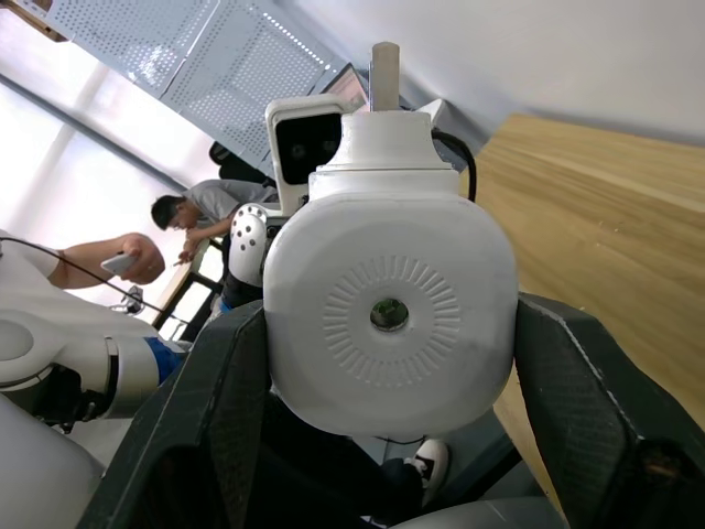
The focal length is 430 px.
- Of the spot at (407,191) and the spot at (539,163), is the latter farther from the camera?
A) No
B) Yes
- B) Yes
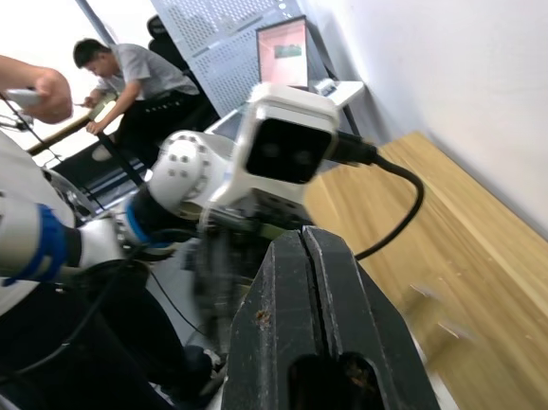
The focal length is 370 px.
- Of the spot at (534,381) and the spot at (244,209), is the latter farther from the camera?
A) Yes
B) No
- B) No
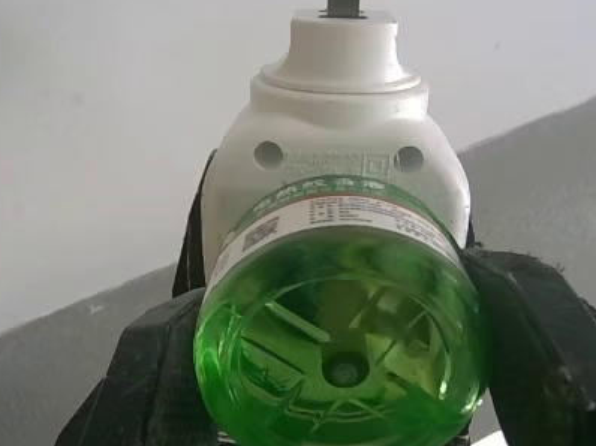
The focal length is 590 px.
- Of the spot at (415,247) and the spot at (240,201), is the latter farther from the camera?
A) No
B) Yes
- B) Yes
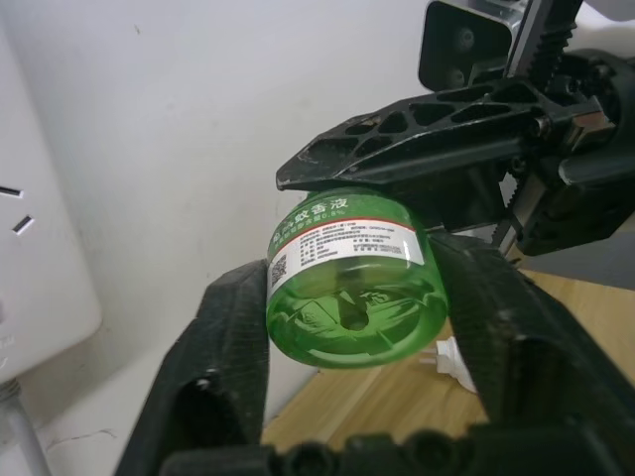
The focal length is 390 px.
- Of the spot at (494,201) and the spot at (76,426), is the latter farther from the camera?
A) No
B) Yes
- B) Yes
